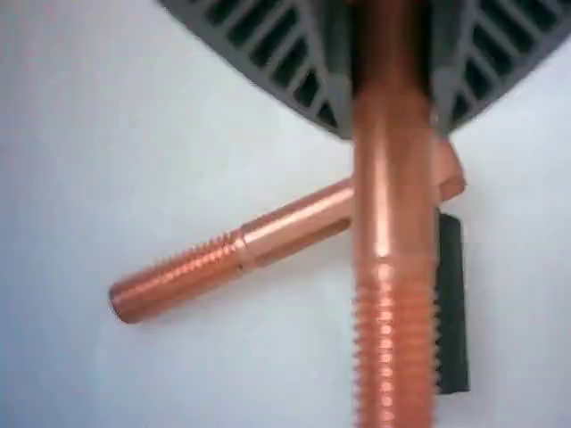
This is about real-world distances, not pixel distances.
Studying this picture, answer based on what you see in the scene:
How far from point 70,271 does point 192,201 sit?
0.230 feet

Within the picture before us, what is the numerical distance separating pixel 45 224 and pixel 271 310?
11.3 cm

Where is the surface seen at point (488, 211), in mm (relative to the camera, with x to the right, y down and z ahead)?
(95, 1, 181)

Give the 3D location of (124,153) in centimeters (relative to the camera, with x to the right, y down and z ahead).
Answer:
(-6.6, -2.4, 17.8)

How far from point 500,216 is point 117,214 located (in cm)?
17.3

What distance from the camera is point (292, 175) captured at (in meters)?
0.179

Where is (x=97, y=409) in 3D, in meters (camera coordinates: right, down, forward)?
(-0.098, 0.110, 0.223)

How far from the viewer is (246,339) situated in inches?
8.01

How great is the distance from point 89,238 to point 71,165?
0.035 metres

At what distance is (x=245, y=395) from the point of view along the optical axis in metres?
0.214

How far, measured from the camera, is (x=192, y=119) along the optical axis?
0.569 feet

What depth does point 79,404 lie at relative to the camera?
22.3 cm

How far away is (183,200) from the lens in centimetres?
18.3

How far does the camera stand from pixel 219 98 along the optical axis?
17.1 cm

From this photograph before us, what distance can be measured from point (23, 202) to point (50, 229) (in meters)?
0.016

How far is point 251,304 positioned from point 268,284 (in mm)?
14

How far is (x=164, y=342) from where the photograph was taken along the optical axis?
0.206 metres

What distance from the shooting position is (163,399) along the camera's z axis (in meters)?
0.218
